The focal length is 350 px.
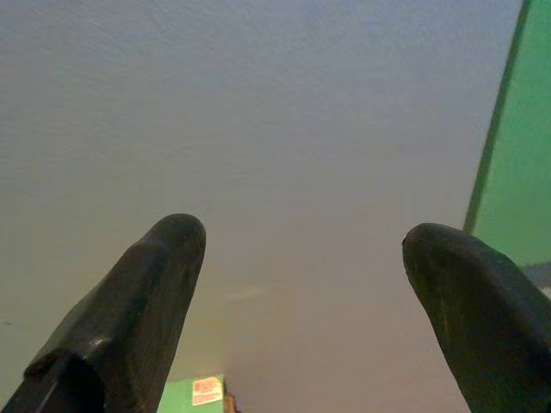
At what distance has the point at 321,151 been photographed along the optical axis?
0.26 metres

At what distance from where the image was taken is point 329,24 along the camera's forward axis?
21.5 cm

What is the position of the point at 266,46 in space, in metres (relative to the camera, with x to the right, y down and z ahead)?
(-0.008, -0.099, 0.218)

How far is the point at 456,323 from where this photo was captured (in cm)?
7.6

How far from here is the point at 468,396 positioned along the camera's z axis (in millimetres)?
74

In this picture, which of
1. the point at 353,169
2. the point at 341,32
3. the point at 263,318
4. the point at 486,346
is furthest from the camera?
the point at 263,318

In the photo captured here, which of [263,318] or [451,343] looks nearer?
[451,343]

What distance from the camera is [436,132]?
26.0 centimetres

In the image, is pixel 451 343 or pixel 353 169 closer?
pixel 451 343

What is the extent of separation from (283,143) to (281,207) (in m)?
0.06

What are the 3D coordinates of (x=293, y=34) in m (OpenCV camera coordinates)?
(0.009, -0.106, 0.216)

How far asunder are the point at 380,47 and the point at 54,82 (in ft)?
0.67

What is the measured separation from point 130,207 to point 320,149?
0.15 m

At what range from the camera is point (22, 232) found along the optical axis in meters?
0.27

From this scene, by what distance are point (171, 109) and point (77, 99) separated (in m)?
0.06

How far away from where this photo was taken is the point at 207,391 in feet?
1.15

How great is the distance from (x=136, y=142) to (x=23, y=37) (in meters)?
0.08

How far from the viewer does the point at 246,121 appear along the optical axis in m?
0.24

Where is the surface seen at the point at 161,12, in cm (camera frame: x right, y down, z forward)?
(-6.8, -11.2, 20.2)

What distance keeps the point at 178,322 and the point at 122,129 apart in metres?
0.19

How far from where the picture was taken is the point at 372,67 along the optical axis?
231 millimetres

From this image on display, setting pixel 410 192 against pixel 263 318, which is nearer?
pixel 410 192

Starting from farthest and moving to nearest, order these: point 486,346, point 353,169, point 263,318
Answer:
1. point 263,318
2. point 353,169
3. point 486,346
